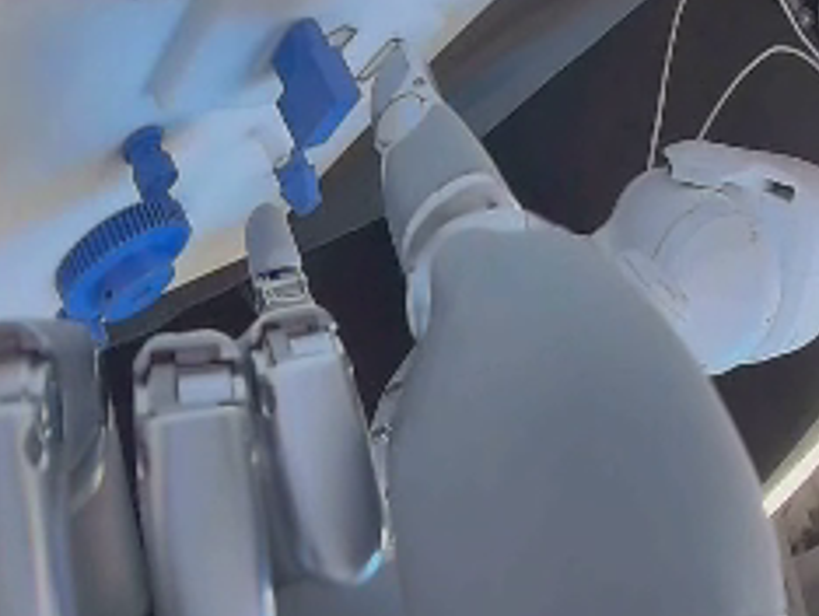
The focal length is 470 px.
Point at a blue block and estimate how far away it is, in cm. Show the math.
Position in the image: (320, 89)
Edges: (277, 98), (343, 65)
Apparent size = √((343 − 277)² + (98 − 65)²) = 74 px
Actual size ≈ 2.2 cm
Depth = focal length × actual size / apparent size = 470 × 2.2 / 74 = 14.0 cm
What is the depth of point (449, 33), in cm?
24.1
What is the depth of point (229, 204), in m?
0.247
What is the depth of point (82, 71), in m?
0.094
